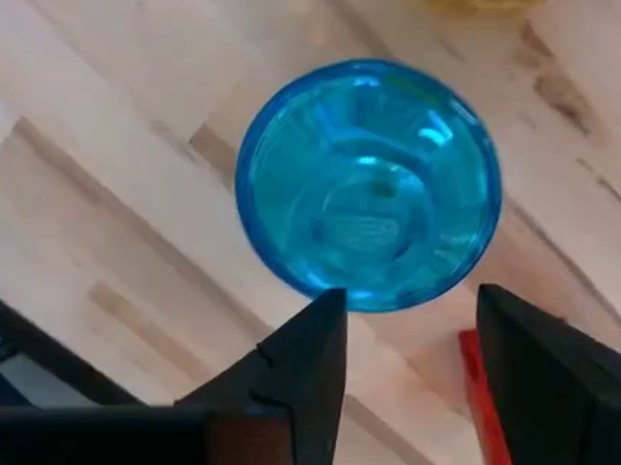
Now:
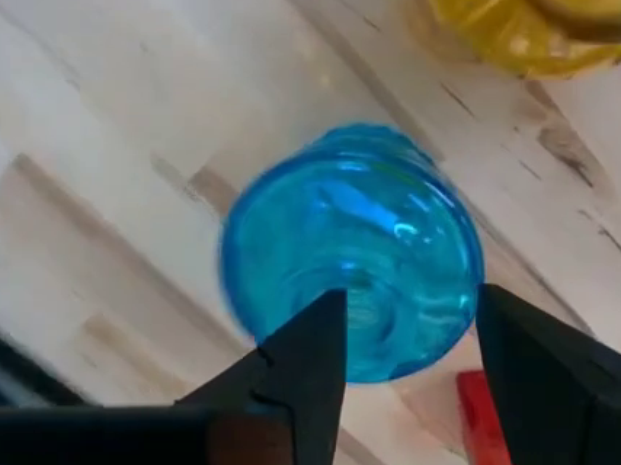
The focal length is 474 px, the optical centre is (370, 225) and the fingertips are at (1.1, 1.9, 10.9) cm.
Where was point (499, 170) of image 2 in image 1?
[497, 121]
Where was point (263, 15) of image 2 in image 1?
out of view
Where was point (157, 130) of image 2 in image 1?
[155, 89]
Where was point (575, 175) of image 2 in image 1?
[570, 123]
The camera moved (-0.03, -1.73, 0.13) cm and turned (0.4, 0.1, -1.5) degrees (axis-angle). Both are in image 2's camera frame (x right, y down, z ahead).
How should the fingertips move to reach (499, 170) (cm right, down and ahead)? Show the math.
Same point in image 1: (497, 121)
Lens distortion: small
Without the rotation = (497, 121) rotated by (-0.4, -0.1, 1.5) degrees = (499, 128)
Shift in y = 128 - 170 = -42 px
Pixels from centre = 128 - 225 = -97 px
Depth = (focal length * move down - pixels from centre * move ahead) / shift = (474 * (-1.73) - (-97) * 0.13) / (-42) = (-820.02 - (-12.61)) / (-42) = -807.41 / (-42) = 19.2 cm
Right of the camera = (x - centre x) * depth / focal length = (499 - 370) * 19.2 / 474 = 5.2 cm
Down from the camera = (y - centre y) * depth / focal length = (170 - 225) * 19.2 / 474 = -2.2 cm
Offset = (right, down, depth) - fingertips = (5.2, -2.2, 19.2) - (1.1, 1.9, 10.9) = (4.1, -4.1, 8.3) cm
Between the fingers? no
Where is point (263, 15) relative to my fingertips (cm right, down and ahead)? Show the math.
Same point in image 1: out of view, so can't triangulate
Estimated depth: about 17.0 cm
Right of the camera = (x - centre x) * depth / focal length = (263 - 370) * 17.0 / 474 = -3.8 cm
Down from the camera = (y - centre y) * depth / focal length = (15 - 225) * 17.0 / 474 = -7.5 cm
Offset = (right, down, depth) - fingertips = (-3.8, -7.5, 17.0) - (1.1, 1.9, 10.9) = (-4.9, -9.4, 6.1) cm
Between the fingers? no
